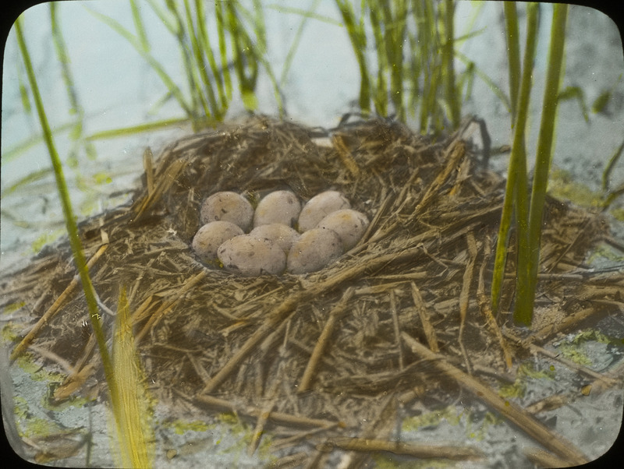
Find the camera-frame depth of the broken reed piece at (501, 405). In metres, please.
0.593 m
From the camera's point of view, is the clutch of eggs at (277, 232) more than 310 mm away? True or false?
True
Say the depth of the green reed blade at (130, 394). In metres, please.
0.600 m
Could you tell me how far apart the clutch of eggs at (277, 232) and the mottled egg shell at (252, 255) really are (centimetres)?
3.4 cm
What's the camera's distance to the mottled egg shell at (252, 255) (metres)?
0.616 m
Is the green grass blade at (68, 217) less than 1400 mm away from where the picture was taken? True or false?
True
